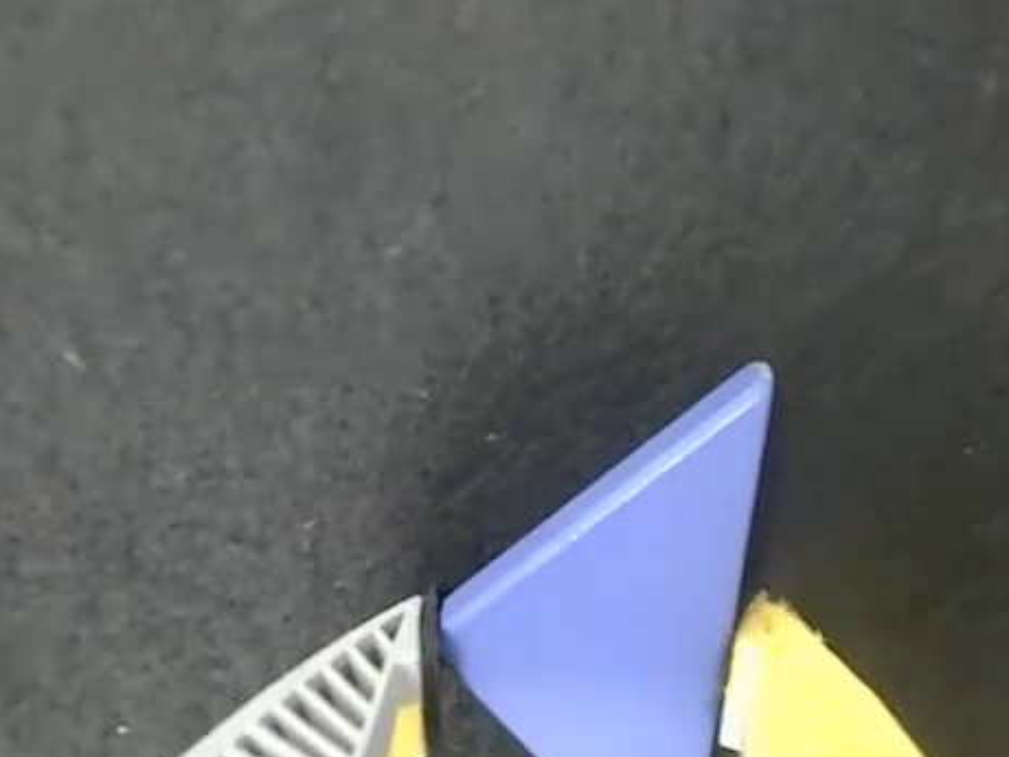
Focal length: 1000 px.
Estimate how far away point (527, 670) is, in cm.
11.8
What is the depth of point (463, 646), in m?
0.117
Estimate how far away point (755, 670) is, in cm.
11.3
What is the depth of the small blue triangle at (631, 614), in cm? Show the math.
Actual size: about 3.2 cm
Opposite edges: (464, 586), (730, 632)
Size in the image = sqrt((730 - 464)^2 + (632 - 586)^2) = 270 px
Depth = focal length * actual size / size in the image = 1000 * 3.2 / 270 = 11.9 cm
